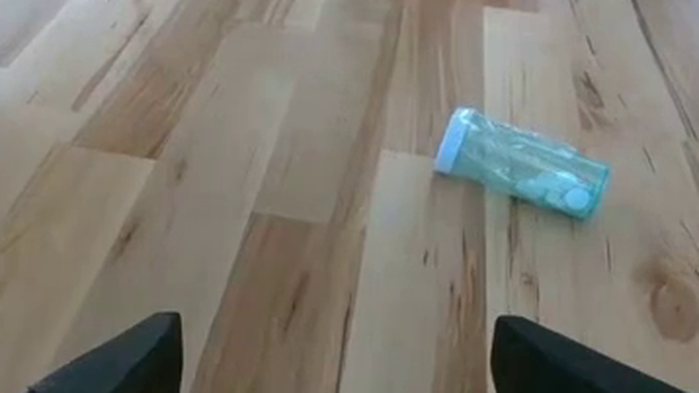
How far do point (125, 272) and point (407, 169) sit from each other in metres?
0.120

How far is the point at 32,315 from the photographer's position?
0.632 feet

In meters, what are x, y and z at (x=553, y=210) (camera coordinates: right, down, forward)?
(0.079, 0.006, 0.256)

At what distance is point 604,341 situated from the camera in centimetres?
21.4

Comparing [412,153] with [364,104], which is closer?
[412,153]

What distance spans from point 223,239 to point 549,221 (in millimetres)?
125

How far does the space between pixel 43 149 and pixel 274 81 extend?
10.8cm

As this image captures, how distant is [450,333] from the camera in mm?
209

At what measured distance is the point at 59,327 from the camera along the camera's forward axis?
19.1 cm

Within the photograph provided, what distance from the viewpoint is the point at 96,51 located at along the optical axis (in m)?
0.301

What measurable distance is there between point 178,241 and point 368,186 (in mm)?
78

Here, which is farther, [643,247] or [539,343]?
[643,247]

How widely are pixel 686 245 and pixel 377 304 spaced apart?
12.5 cm

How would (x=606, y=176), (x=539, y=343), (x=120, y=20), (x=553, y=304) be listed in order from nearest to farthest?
(x=539, y=343) < (x=553, y=304) < (x=606, y=176) < (x=120, y=20)

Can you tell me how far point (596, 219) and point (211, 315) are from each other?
15.4 cm

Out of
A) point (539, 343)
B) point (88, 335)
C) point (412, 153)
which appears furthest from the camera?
point (412, 153)

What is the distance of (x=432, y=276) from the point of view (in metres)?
0.225

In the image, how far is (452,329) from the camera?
20.9cm

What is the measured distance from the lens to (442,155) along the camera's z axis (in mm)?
255

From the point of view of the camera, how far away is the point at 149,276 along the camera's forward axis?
0.210 meters

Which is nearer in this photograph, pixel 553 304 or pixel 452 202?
pixel 553 304

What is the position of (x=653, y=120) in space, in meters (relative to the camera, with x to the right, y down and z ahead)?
(0.140, -0.035, 0.309)

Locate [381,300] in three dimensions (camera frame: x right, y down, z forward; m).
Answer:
(0.010, 0.035, 0.215)
